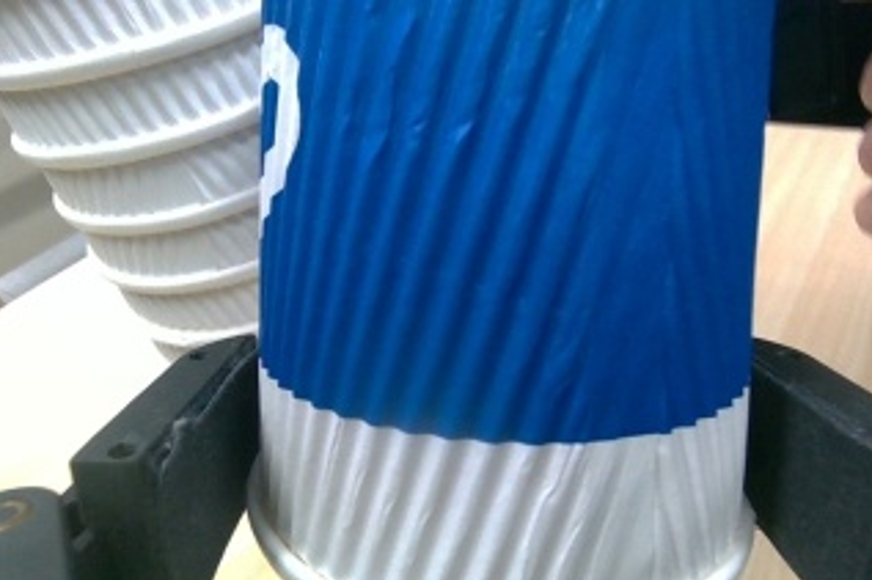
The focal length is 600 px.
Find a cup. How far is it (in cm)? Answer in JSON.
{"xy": [507, 273], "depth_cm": 5.5}
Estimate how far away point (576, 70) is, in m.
0.05
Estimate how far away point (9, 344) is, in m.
0.41
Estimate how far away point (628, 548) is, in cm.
5.9
